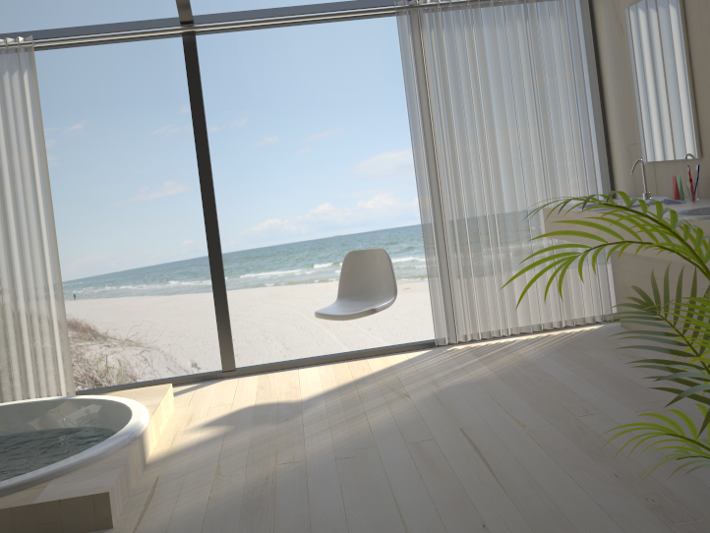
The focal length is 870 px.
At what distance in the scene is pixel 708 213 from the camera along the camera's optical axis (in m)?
3.57

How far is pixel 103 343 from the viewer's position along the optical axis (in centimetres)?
1491

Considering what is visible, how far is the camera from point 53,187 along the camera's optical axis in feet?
47.4

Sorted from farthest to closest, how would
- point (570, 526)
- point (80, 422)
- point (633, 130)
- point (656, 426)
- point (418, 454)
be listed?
point (633, 130)
point (80, 422)
point (418, 454)
point (570, 526)
point (656, 426)

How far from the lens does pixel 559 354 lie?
15.6ft

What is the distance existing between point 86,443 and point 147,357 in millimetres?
11263

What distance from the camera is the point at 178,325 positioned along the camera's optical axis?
15.3 m

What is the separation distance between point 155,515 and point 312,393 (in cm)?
154

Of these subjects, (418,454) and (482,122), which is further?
(482,122)

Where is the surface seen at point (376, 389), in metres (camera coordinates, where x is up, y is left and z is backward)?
(-0.62, -0.11, -4.52)

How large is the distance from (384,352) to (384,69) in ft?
35.0

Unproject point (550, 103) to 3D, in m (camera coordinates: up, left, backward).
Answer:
(0.99, -1.19, -5.21)

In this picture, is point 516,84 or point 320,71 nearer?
point 516,84

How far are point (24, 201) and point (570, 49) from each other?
3329mm

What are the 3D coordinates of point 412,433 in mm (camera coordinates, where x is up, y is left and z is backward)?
(-689, -241, -3706)

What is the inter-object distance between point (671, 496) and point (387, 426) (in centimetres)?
141

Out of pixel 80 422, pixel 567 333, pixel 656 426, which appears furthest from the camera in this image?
pixel 567 333

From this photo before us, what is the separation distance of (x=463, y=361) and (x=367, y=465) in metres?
1.63

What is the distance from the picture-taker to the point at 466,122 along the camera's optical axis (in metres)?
5.19

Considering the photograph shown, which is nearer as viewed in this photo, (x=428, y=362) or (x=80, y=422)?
(x=80, y=422)

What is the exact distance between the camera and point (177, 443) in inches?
159

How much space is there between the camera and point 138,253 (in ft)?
49.3

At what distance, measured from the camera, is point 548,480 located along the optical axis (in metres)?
2.98
